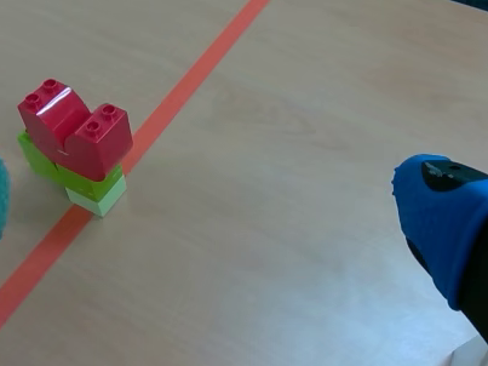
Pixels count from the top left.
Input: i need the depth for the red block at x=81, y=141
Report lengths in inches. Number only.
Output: 11.5
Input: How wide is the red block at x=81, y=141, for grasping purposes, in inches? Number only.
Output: 1.7
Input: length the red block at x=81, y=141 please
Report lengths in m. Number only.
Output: 0.073
